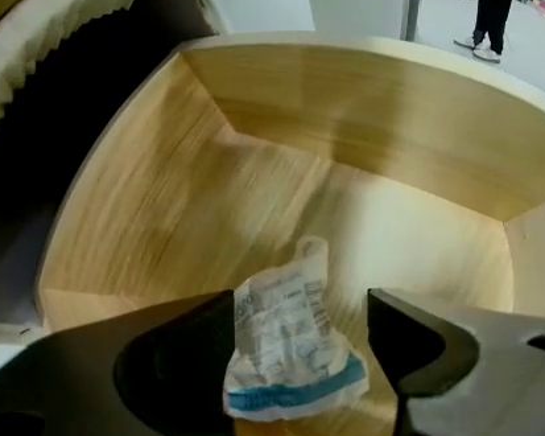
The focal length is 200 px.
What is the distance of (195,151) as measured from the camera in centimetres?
17.5

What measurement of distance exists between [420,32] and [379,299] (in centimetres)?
236.2

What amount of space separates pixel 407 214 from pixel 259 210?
0.379 feet

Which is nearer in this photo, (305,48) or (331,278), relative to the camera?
(305,48)

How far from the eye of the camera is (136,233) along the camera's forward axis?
0.159 metres

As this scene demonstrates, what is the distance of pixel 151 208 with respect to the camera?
0.162 meters

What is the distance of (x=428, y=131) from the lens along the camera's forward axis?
76 mm

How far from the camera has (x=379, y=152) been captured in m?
0.115

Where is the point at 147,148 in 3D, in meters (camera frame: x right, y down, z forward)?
(-0.097, -0.050, 0.136)

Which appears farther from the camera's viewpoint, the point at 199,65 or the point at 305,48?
the point at 199,65

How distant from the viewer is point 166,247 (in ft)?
0.621

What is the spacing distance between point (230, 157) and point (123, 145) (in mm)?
97

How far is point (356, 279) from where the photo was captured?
0.126 metres

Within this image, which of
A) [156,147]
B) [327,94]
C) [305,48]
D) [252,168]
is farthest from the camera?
[252,168]

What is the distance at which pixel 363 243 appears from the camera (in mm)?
130

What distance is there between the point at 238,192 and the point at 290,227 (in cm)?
6.0

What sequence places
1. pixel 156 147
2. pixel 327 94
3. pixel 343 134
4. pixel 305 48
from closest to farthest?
pixel 305 48 < pixel 327 94 < pixel 343 134 < pixel 156 147

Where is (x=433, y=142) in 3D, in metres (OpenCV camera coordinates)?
(0.085, -0.039, 0.080)

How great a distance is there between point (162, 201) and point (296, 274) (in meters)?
0.133

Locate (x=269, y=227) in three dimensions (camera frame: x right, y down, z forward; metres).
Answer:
(-0.002, 0.008, 0.159)

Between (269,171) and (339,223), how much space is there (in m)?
0.077

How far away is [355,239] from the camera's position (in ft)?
0.435

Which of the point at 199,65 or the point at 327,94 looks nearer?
the point at 327,94
